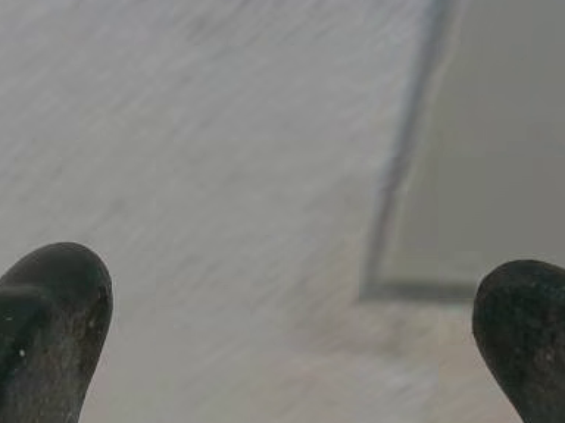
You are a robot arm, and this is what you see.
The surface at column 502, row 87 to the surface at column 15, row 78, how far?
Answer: 10.7 cm
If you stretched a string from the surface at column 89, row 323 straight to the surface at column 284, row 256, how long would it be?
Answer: 7.0 cm
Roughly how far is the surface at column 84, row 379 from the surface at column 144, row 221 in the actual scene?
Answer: 6.0 cm
